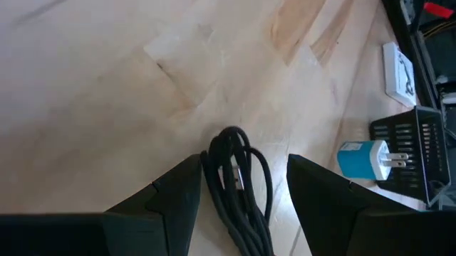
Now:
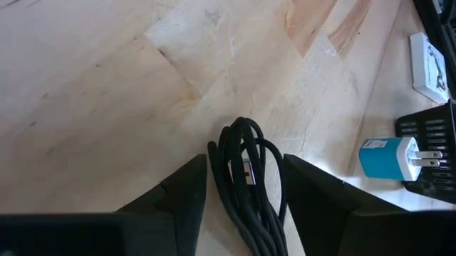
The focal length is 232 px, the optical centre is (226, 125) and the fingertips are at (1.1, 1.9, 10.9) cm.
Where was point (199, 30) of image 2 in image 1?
[193, 43]
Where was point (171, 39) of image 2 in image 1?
[167, 52]
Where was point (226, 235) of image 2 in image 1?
[216, 235]
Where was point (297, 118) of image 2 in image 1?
[282, 123]
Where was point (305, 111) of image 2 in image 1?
[289, 117]
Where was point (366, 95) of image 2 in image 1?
[344, 100]
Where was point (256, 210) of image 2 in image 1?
[244, 212]
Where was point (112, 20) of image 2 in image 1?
[113, 36]
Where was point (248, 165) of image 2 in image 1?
[237, 171]
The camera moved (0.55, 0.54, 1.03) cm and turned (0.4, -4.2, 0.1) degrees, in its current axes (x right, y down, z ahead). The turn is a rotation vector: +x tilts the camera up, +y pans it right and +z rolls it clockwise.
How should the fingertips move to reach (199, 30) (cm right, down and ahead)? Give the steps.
In image 1: (193, 43)
Lens distortion: small
Without the rotation = (193, 43) rotated by (-0.4, 4.2, -0.1) degrees = (210, 45)
Disparity in y = 45 − 30 = 15 px
Pixels from centre = 45 − 125 = -80 px
Depth = (focal length × move down − pixels from centre × move ahead) ÷ disparity = (232 × 0.54 − (-80) × 1.03) ÷ 15 = (125.28 − (-82.4)) ÷ 15 = 207.68 ÷ 15 = 13.8 cm
Right of the camera = (x − centre x) × depth ÷ focal length = (199 − 226) × 13.8 ÷ 232 = -1.6 cm
Down from the camera = (y − centre y) × depth ÷ focal length = (30 − 125) × 13.8 ÷ 232 = -5.7 cm
Offset = (right, down, depth) − fingertips = (-1.6, -5.7, 13.8) − (1.1, 1.9, 10.9) = (-2.7, -7.6, 2.9) cm
Between the fingers? no
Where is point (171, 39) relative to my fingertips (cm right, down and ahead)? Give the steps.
In image 1: (167, 52)
Lens distortion: small
Without the rotation = (167, 52) rotated by (-0.4, 4.2, -0.1) degrees = (185, 55)
Disparity in y = 55 − 39 = 16 px
Pixels from centre = 55 − 125 = -70 px
Depth = (focal length × move down − pixels from centre × move ahead) ÷ disparity = (232 × 0.54 − (-70) × 1.03) ÷ 16 = (125.28 − (-72.1)) ÷ 16 = 197.38 ÷ 16 = 12.3 cm
Right of the camera = (x − centre x) × depth ÷ focal length = (171 − 226) × 12.3 ÷ 232 = -2.9 cm
Down from the camera = (y − centre y) × depth ÷ focal length = (39 − 125) × 12.3 ÷ 232 = -4.6 cm
Offset = (right, down, depth) − fingertips = (-2.9, -4.6, 12.3) − (1.1, 1.9, 10.9) = (-4.0, -6.5, 1.4) cm
Between the fingers? no
